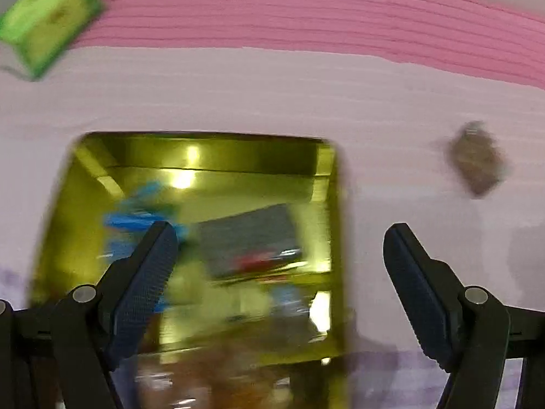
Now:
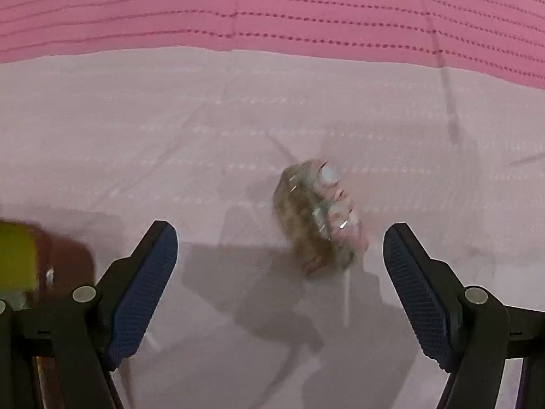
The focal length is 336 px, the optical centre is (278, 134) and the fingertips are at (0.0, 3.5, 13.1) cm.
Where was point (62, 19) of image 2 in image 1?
[250, 22]
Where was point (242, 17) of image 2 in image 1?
[404, 43]
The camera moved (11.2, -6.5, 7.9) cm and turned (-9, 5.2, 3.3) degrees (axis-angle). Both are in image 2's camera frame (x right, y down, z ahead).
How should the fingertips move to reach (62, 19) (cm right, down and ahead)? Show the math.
Match in image 1: (250, 22)
Lens distortion: too large to triangulate
Estimated depth ≈ 22.1 cm
Right of the camera ≈ -17.6 cm
Down from the camera ≈ -9.3 cm
Offset = (right, down, depth) − fingertips = (-17.6, -9.3, 22.1) − (0.0, 3.5, 13.1) = (-17.6, -12.8, 9.0) cm
Between the fingers? no
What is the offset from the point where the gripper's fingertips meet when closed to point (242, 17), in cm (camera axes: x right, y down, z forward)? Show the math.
Match in image 1: (404, 43)
Lens distortion: too large to triangulate
Estimated depth ≈ 22.3 cm
Right of the camera ≈ -2.5 cm
Down from the camera ≈ -8.2 cm
Offset = (right, down, depth) − fingertips = (-2.5, -8.2, 22.3) − (0.0, 3.5, 13.1) = (-2.5, -11.7, 9.2) cm
Between the fingers? no
